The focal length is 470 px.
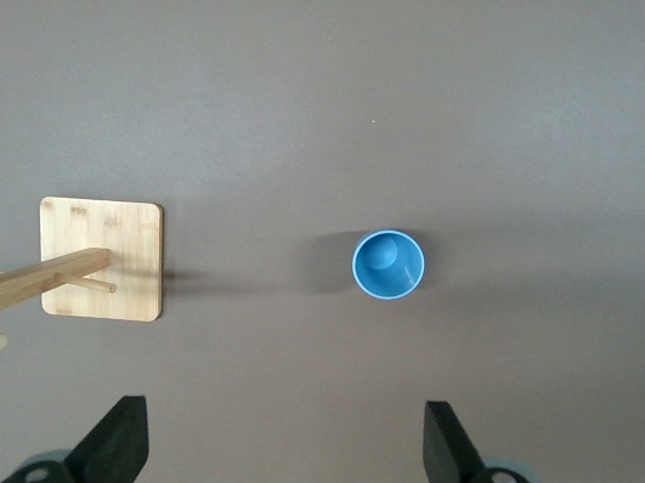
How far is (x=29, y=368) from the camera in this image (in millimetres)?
655

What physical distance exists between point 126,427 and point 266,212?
19.64 inches

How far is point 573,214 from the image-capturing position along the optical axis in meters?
0.623

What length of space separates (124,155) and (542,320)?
0.603 meters

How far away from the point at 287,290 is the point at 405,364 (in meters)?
0.193

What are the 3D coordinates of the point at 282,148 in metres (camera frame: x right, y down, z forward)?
(-0.052, -0.121, 0.614)

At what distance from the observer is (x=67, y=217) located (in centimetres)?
61.6

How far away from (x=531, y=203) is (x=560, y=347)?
0.205 metres

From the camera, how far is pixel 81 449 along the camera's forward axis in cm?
11.7

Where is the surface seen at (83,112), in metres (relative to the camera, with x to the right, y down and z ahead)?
(-0.312, -0.169, 0.609)

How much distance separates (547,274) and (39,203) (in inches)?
27.15

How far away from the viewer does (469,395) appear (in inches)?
25.81

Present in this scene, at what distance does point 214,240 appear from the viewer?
0.630 metres

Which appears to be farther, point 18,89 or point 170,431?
point 170,431

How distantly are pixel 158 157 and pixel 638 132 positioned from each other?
62.3 cm

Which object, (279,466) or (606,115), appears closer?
(606,115)

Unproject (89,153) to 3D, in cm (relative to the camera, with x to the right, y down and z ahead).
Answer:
(-30.8, -11.6, 61.6)

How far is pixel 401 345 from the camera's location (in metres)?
0.648

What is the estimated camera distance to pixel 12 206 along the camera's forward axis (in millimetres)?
625

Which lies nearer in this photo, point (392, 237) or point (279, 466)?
point (392, 237)

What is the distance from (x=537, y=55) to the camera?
0.598 meters
